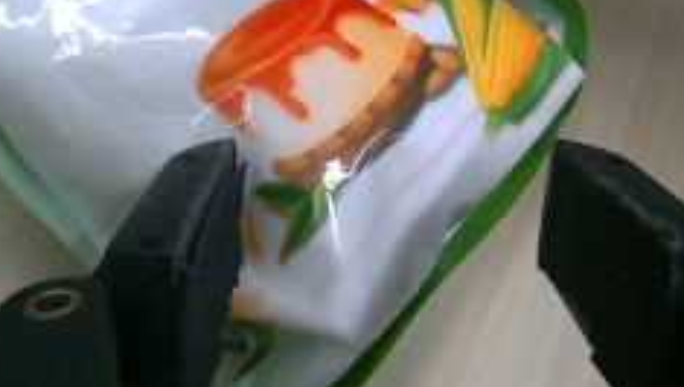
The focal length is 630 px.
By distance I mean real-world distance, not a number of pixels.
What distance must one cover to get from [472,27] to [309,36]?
0.032 metres

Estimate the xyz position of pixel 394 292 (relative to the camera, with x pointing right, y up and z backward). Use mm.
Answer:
(8, -15, -100)

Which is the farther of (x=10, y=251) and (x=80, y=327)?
(x=10, y=251)

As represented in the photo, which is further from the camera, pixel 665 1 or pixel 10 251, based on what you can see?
pixel 665 1

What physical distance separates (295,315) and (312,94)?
0.110 feet

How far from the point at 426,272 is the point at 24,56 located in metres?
0.072

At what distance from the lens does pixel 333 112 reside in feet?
0.316

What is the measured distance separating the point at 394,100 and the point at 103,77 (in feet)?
0.148

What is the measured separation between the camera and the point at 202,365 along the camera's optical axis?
7.7 centimetres

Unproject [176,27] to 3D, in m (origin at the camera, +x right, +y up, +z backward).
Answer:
(-0.026, 0.026, -0.096)

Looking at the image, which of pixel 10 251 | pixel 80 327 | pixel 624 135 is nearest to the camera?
pixel 80 327

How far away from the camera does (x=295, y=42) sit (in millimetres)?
97

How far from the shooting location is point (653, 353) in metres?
0.075

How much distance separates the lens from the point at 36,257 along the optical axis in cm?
13.3

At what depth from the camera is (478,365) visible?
0.148m

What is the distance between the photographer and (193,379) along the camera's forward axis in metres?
0.074

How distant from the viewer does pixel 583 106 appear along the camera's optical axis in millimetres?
194

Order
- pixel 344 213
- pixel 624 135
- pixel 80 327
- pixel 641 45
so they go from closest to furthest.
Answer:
1. pixel 80 327
2. pixel 344 213
3. pixel 624 135
4. pixel 641 45

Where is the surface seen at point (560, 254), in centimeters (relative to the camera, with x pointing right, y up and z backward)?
(3.3, -0.9, -9.7)

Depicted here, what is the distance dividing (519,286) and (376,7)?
87 millimetres

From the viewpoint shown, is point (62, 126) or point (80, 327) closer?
point (80, 327)

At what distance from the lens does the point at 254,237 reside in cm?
9.6
